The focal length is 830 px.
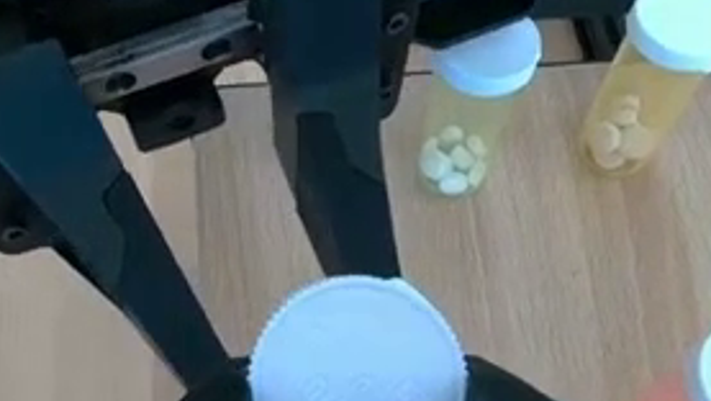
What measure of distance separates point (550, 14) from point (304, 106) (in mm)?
147

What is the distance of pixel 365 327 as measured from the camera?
0.291 feet

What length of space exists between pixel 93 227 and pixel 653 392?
0.16m

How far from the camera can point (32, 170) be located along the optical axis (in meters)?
0.13

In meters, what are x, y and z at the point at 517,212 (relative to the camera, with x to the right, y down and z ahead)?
(0.048, 0.004, 0.258)

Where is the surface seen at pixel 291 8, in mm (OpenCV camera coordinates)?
(-12, -33, 146)

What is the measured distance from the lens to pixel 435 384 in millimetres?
89

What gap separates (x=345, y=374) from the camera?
0.286 ft

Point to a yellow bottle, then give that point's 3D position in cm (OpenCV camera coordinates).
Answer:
[653, 68], at (7.8, -3.5, 23.1)

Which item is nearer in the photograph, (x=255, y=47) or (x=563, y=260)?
(x=255, y=47)

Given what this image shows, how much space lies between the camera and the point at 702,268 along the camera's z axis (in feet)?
0.83

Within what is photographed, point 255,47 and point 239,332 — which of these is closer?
point 255,47

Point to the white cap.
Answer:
(355, 389)

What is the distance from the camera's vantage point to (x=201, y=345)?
0.459ft

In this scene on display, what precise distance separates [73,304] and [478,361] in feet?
1.07

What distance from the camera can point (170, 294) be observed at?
138 millimetres

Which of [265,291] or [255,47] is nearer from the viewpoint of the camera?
[255,47]

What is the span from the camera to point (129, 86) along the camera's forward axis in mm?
165

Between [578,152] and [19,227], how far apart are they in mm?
181
